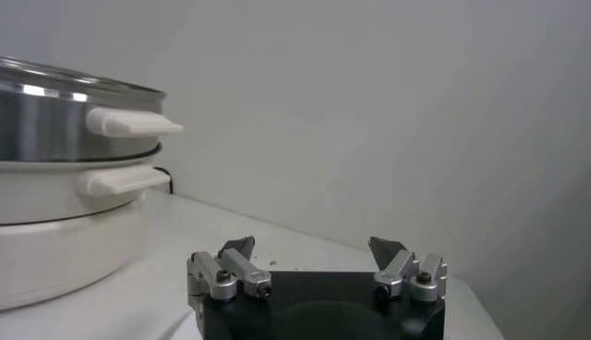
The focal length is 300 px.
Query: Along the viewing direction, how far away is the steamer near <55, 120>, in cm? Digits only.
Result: 25.3
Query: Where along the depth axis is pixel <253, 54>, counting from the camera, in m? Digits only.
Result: 0.593
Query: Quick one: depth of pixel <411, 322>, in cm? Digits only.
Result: 12.9
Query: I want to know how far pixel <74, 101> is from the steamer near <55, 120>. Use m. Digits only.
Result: 0.022
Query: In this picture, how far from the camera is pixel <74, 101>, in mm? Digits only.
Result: 260
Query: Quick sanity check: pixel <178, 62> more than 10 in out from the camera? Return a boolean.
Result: True
